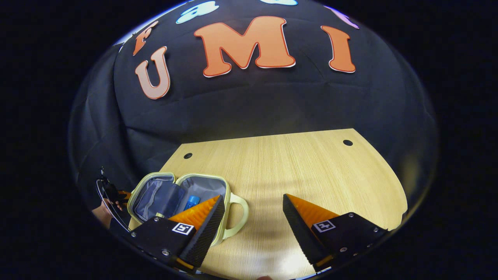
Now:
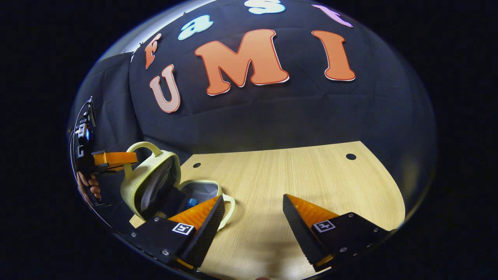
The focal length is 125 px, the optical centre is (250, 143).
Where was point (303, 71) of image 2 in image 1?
[309, 59]
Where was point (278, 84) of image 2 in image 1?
[283, 69]
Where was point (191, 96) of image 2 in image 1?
[183, 79]
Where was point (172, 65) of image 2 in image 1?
[164, 47]
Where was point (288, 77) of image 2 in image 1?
[294, 63]
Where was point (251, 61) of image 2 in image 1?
[258, 44]
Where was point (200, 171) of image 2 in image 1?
[193, 162]
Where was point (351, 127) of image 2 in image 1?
[346, 116]
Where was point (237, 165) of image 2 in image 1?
[235, 153]
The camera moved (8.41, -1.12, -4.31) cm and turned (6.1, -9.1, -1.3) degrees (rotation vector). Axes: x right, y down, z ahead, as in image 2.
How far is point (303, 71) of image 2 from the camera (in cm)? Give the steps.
In image 1: (309, 59)
Lens distortion: too large to triangulate
Estimated depth ≈ 37.9 cm
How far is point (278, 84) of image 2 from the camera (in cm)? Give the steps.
In image 1: (283, 69)
Lens distortion: too large to triangulate
Estimated depth ≈ 43.7 cm
